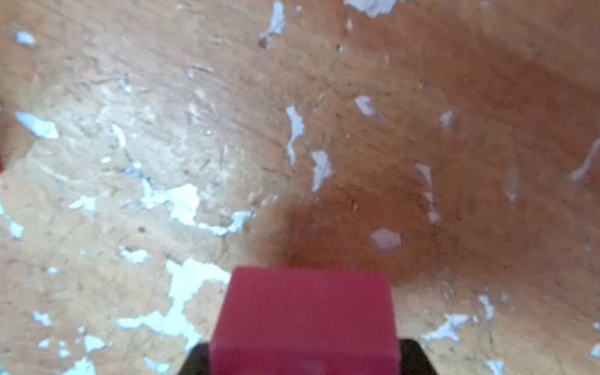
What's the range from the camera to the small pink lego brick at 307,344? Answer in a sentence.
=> The distance between the lens and the small pink lego brick at 307,344 is 8.0 centimetres.
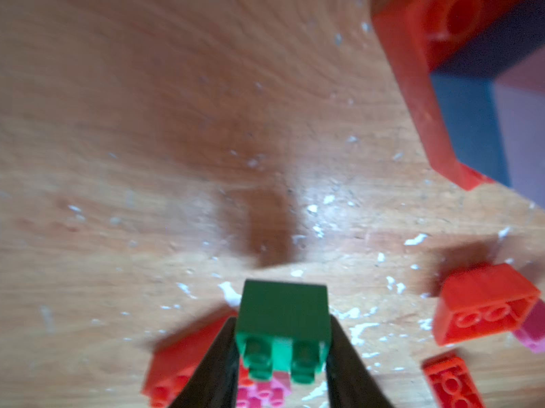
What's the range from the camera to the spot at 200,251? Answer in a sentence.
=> The distance between the lens and the spot at 200,251 is 10.7 centimetres.
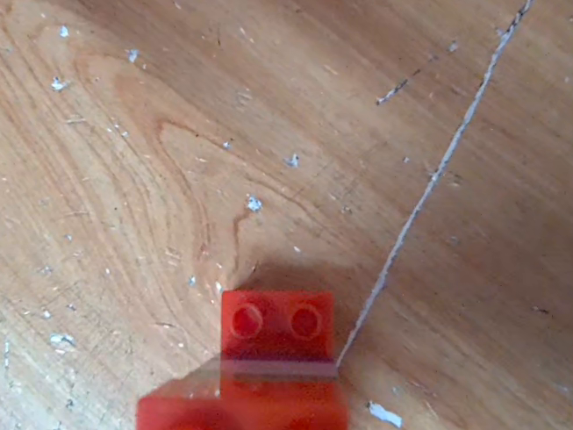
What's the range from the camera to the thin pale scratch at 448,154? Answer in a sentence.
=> The distance between the lens and the thin pale scratch at 448,154 is 18.9 centimetres.
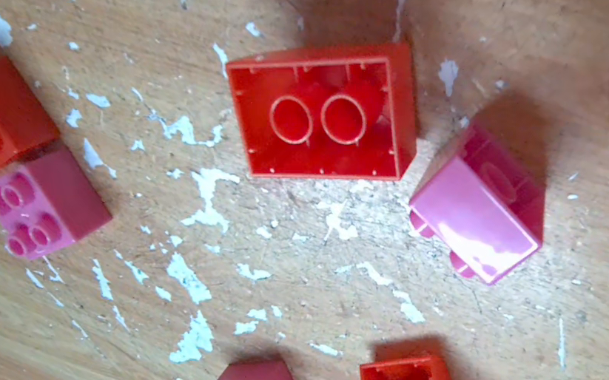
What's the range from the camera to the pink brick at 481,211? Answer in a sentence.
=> The distance between the lens and the pink brick at 481,211 is 12.0 centimetres.
